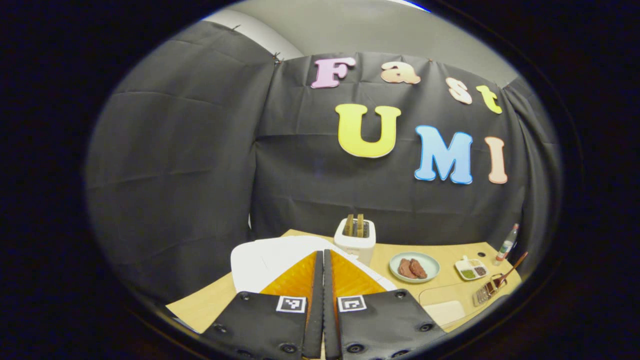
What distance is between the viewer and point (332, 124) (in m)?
0.87

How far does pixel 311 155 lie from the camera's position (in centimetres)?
90.6

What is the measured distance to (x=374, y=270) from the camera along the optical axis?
51.5cm

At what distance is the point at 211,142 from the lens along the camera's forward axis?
0.73 meters

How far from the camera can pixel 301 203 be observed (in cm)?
93.0

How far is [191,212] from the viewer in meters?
0.64

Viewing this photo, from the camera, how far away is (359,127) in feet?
2.66

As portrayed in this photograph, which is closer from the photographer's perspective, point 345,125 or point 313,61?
point 345,125

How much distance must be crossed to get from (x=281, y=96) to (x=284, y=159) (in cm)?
58.6

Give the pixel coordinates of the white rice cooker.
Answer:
(270, 260)

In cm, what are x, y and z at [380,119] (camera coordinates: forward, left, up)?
(78.1, -34.0, 39.8)

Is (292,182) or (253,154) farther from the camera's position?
(253,154)

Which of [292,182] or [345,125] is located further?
[292,182]

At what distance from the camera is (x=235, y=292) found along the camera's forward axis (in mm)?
329

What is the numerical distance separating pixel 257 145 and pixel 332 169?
588mm

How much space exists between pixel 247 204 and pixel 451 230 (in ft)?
4.40

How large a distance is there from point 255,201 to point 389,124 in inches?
40.16

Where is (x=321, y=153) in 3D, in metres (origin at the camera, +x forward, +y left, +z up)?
(0.886, -0.009, 0.185)
